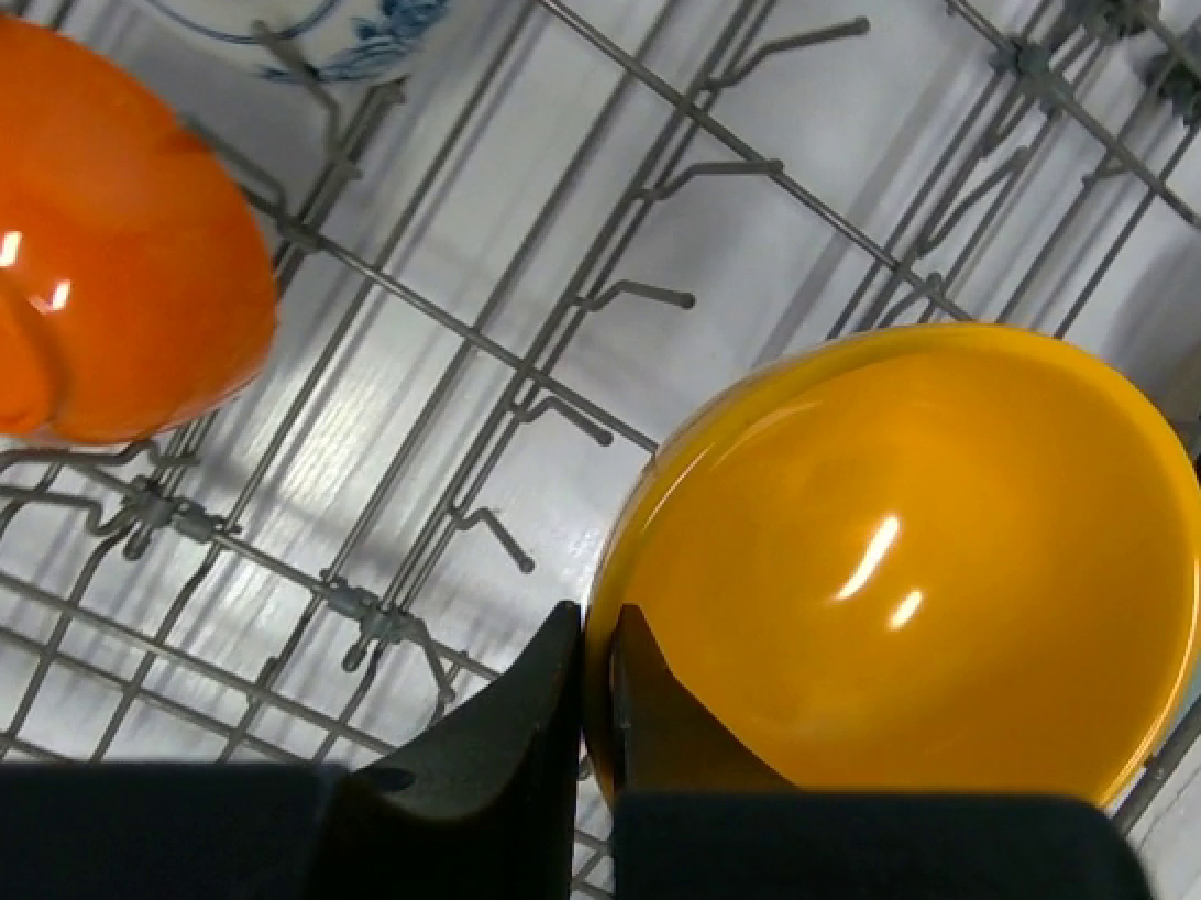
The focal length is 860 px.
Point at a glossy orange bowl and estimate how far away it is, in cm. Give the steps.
Position in the image: (106, 291)
Edge pixels: (104, 60), (104, 443)
Size in the image = 443 - 60 = 383 px
Actual size: about 9.5 cm
Depth = focal length * actual size / size in the image = 860 * 9.5 / 383 = 21.3 cm
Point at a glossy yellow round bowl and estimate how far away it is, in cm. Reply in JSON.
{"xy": [918, 555], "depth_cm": 18.6}
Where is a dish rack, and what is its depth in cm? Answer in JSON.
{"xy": [229, 588], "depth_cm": 33.7}
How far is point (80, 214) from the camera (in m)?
0.20
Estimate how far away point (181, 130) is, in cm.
21.1
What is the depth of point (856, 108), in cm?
34.4
